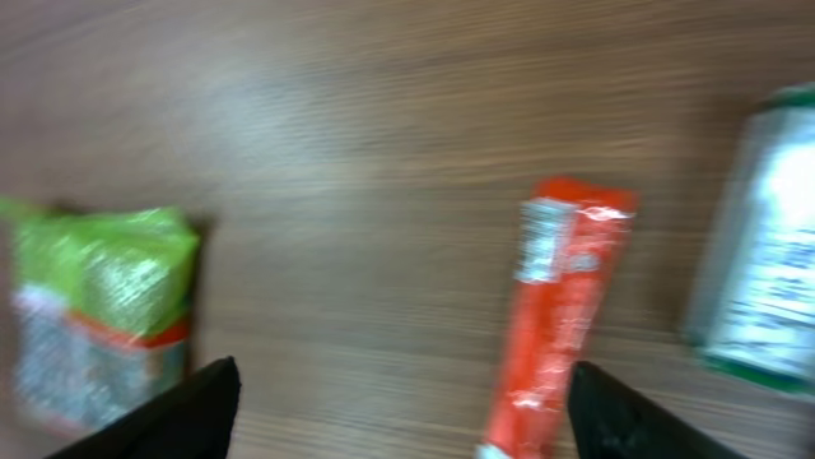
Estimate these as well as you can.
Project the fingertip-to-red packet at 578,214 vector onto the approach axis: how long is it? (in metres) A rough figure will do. 0.08 metres
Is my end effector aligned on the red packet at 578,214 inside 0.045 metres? No
